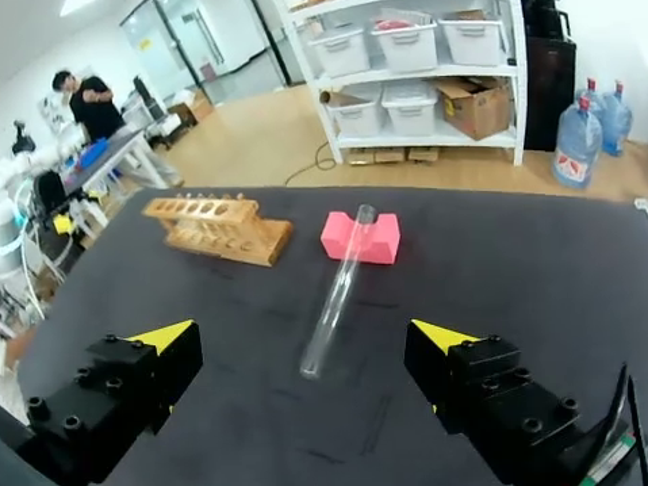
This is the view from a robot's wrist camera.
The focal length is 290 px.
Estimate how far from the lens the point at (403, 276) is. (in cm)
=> 30.2 cm.
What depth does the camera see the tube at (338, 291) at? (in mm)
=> Estimated at 313 mm.
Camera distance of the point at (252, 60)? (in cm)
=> About 395.5 cm.
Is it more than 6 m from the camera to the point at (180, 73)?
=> No.
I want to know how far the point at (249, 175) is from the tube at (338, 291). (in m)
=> ~1.987 m
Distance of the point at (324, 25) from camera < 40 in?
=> No.
